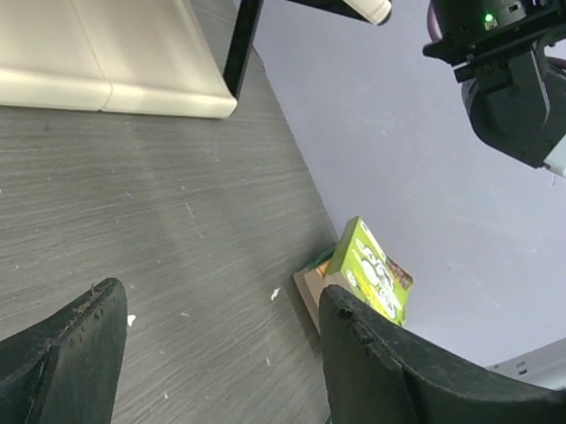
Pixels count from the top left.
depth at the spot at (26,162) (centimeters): 34.3
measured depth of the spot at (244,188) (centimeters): 62.2
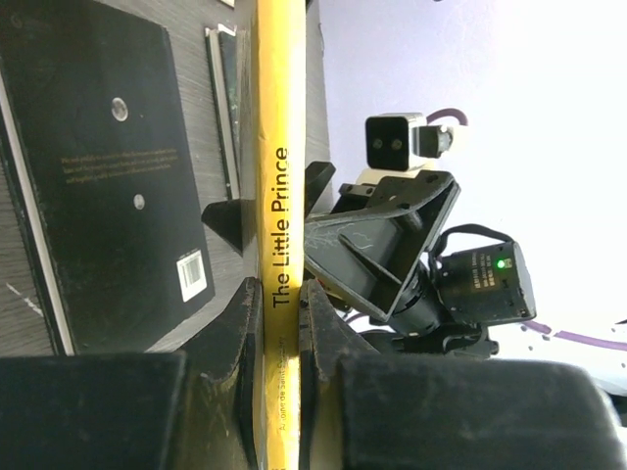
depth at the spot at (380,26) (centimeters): 81.7
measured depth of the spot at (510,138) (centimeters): 76.9
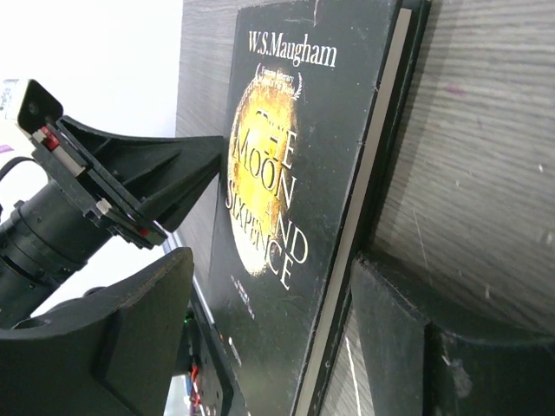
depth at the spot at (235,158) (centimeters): 23.3
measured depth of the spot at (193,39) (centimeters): 40.7
